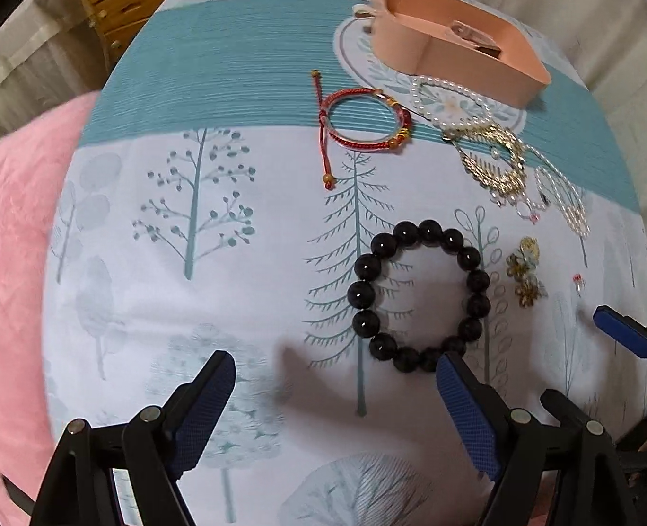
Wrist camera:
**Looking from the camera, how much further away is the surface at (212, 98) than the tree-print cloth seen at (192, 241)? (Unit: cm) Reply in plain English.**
2.5 cm farther.

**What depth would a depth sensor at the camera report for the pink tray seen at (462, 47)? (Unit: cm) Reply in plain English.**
I'd say 16.4 cm.

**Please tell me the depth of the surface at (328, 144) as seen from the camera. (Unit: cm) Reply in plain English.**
Estimated at 18.2 cm.

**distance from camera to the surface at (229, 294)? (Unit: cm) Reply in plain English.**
15.6 cm.

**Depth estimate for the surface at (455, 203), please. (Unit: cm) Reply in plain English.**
18.0 cm from the camera.

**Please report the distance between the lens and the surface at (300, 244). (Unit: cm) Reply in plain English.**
It's roughly 16.5 cm from the lens.

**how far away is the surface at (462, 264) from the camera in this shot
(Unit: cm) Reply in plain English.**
Its depth is about 16.7 cm.

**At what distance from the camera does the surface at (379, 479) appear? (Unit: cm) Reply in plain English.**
The surface at (379, 479) sits about 13.7 cm away.

